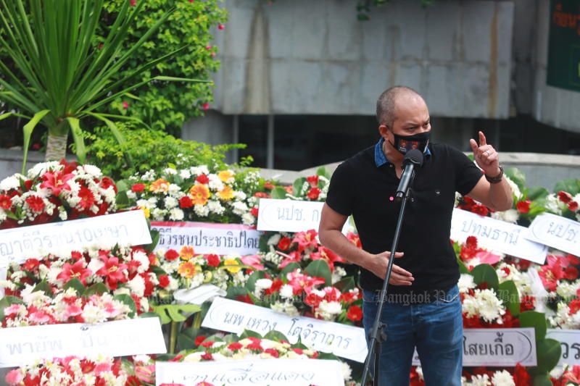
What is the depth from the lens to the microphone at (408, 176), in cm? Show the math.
Edge pixels: (414, 148), (402, 198)
True size across the line of sight ≈ 16.8 cm
Size in the image = √((414 − 402)² + (198 − 148)²) = 51 px
Focal length ≈ 1620 px
Distance from the camera = focal length × true size / size in the image = 1620 × 16.8 / 51 = 533.6 cm
